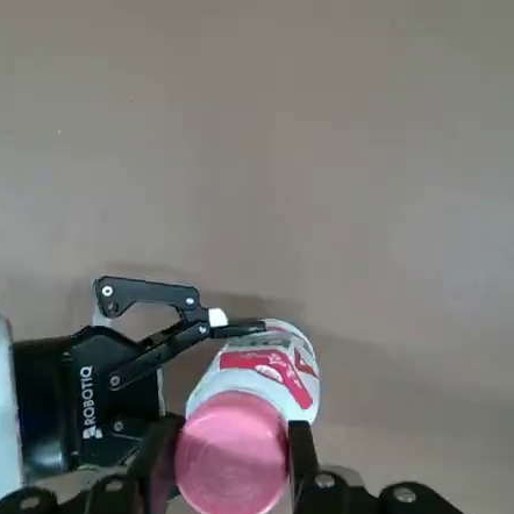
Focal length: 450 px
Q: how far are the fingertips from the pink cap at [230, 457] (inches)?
0.8 in
